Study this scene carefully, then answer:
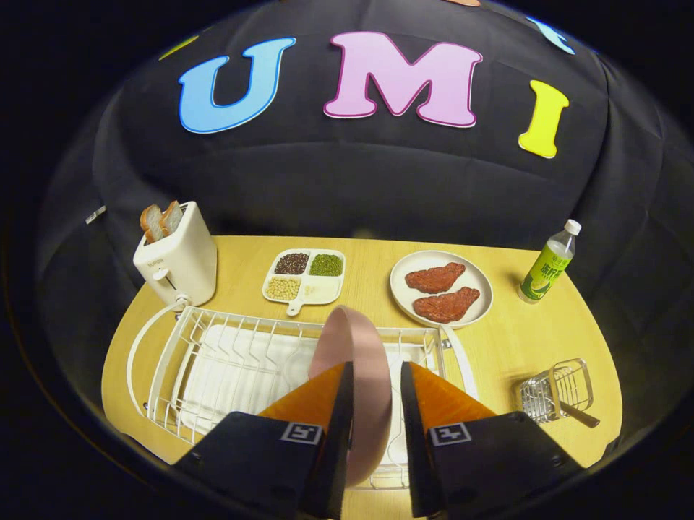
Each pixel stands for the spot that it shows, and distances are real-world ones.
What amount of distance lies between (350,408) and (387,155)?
541mm

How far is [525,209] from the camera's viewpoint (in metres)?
0.572

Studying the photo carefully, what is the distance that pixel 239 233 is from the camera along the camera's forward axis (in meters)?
0.648

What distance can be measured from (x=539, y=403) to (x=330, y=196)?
24.81 inches

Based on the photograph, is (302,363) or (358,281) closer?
(302,363)

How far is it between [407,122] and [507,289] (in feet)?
1.588

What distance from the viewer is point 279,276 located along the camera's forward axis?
46.7 centimetres

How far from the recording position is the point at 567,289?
15.85 inches

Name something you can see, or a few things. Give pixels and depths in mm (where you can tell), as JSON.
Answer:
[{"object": "yellow wooden table", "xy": [530, 339], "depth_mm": 310}, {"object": "white drip tray", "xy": [241, 375], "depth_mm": 294}, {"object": "white wire dish rack", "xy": [206, 347]}]

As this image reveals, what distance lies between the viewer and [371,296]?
0.432m

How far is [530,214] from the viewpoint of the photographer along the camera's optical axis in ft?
1.908

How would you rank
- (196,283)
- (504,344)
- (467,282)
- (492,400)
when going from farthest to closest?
(467,282) → (196,283) → (504,344) → (492,400)

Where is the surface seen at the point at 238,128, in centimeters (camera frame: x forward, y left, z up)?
(42.7, 26.9, 35.0)

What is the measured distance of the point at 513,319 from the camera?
0.356 metres

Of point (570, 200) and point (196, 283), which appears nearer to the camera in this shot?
point (196, 283)

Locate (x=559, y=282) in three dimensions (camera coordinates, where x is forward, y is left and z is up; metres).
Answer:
(0.428, -0.543, -0.060)

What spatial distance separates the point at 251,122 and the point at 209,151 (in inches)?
5.55

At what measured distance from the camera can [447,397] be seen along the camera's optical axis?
0.087 metres
